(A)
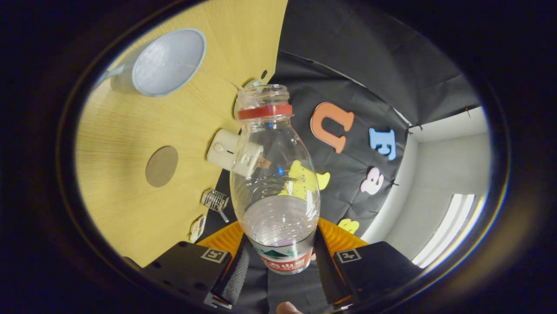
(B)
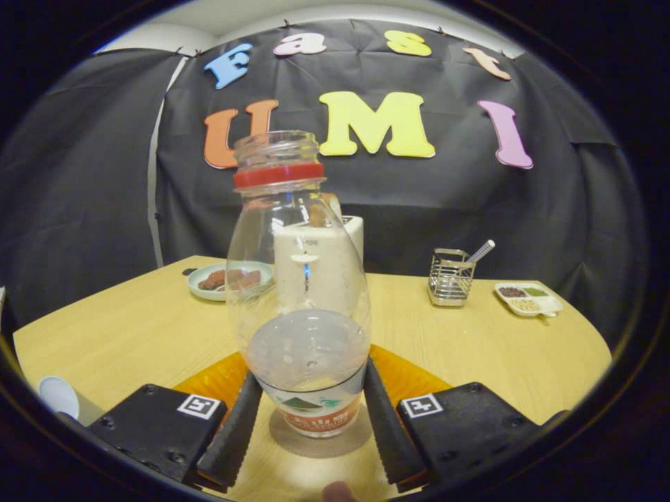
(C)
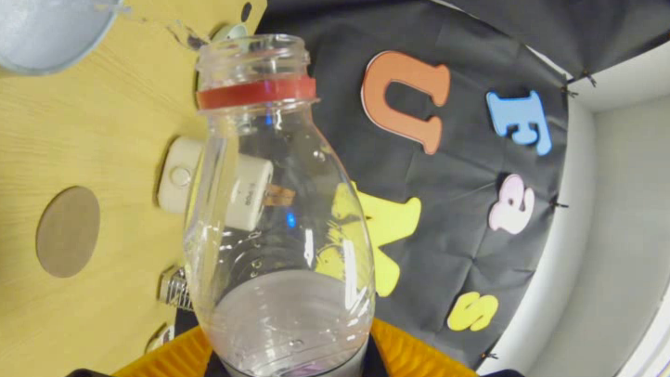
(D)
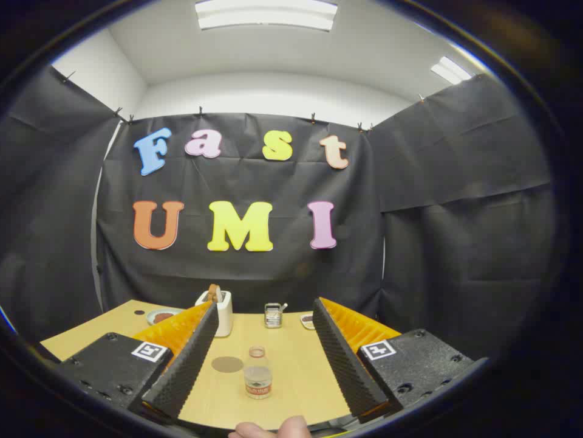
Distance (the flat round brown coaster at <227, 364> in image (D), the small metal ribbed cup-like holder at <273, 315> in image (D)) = 14 inches
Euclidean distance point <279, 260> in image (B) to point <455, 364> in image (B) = 11 inches
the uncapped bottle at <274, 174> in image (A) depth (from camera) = 3 inches
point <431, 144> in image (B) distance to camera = 22 inches
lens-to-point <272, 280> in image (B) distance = 3 inches
